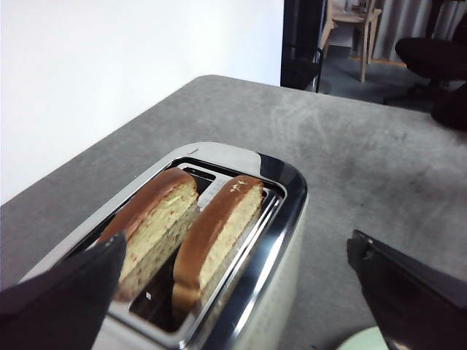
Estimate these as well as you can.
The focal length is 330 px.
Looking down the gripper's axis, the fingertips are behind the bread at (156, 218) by ten centimetres.
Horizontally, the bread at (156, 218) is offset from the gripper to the left.
